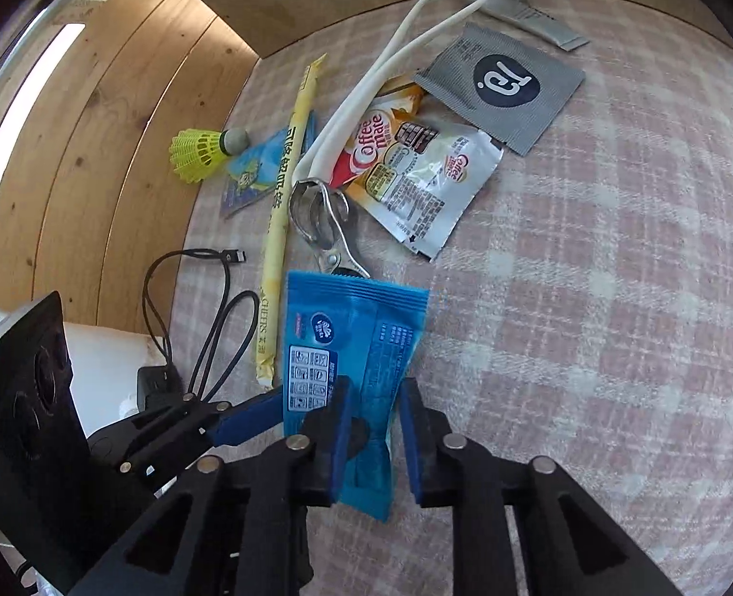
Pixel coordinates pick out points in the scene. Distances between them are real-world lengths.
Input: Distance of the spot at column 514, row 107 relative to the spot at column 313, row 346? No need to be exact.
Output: 6 inches
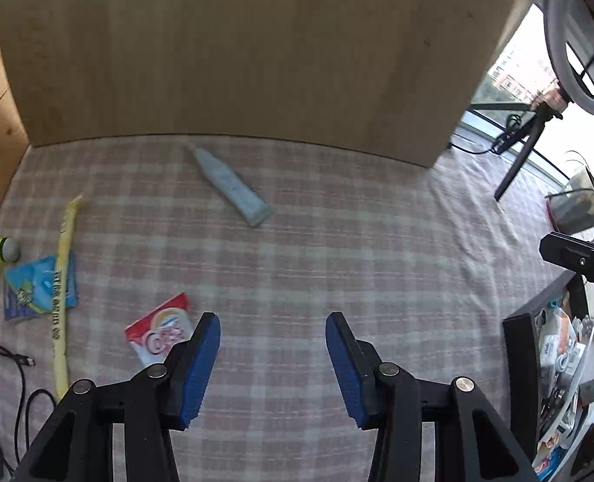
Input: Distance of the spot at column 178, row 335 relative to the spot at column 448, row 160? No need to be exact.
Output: 16 inches
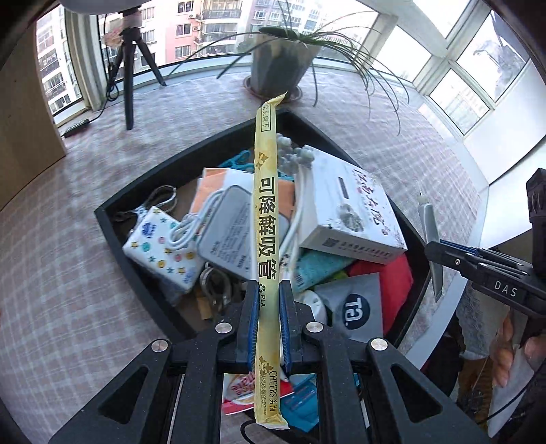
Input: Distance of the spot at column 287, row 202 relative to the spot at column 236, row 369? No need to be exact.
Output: 7 inches
